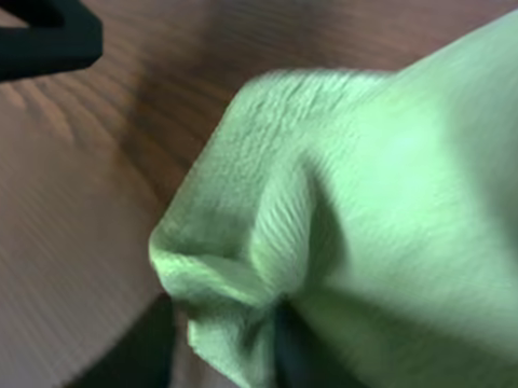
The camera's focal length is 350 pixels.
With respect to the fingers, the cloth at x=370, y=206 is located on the right.
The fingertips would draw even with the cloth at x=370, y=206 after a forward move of 3.3 cm.
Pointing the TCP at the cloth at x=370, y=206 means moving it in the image up.
